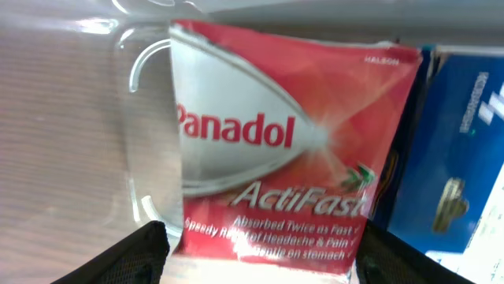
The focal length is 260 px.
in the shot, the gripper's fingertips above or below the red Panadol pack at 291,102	below
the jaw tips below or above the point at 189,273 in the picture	above
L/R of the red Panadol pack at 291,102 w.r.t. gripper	right
